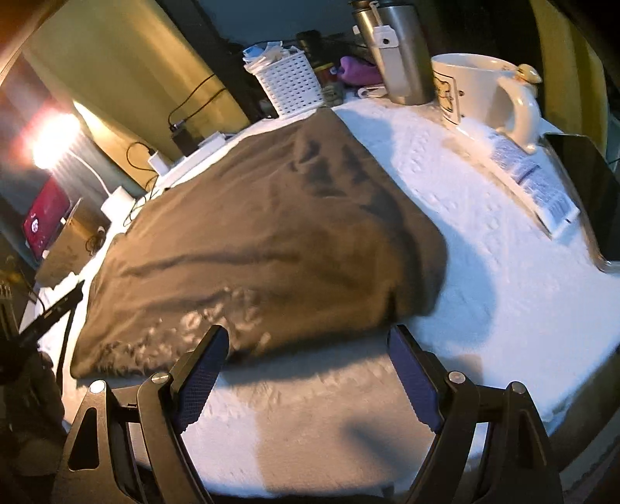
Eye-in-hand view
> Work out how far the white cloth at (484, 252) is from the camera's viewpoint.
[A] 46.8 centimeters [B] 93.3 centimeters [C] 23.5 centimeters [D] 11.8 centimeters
D
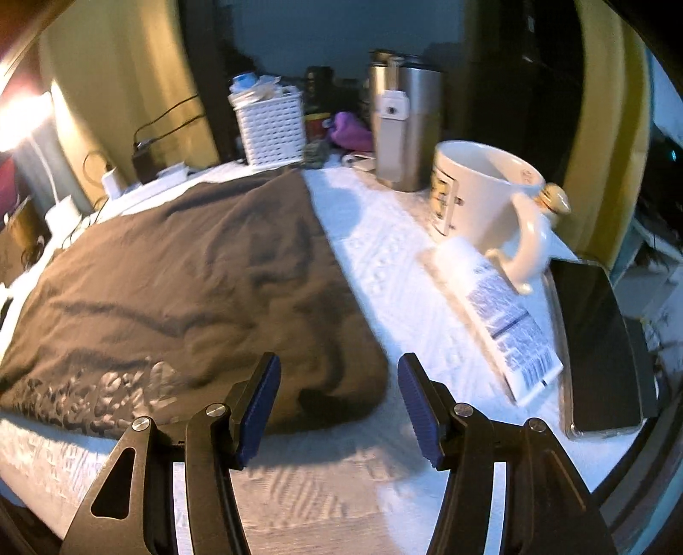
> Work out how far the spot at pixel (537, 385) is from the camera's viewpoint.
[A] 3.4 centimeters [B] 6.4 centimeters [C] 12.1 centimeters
C
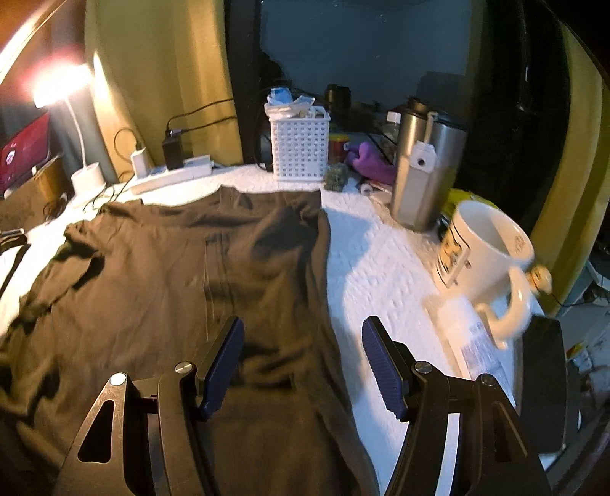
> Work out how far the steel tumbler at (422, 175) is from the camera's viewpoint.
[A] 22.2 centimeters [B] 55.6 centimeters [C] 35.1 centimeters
A
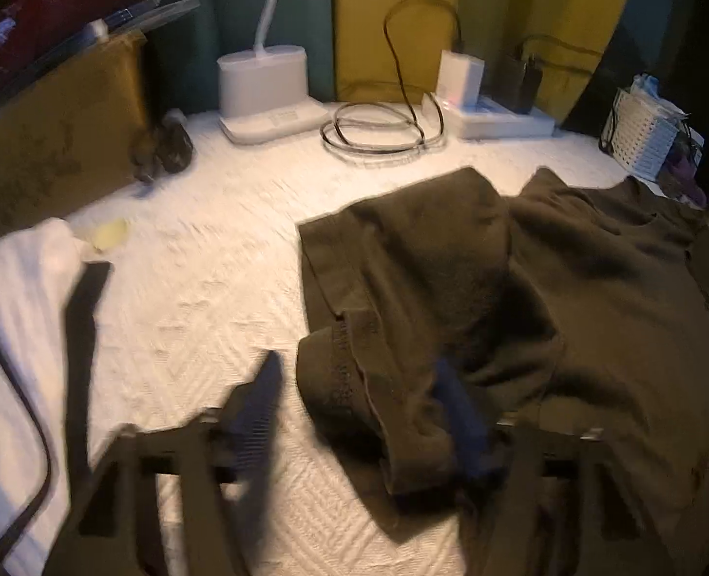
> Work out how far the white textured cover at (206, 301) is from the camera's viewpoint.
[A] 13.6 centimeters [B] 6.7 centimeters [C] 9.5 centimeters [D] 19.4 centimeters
A
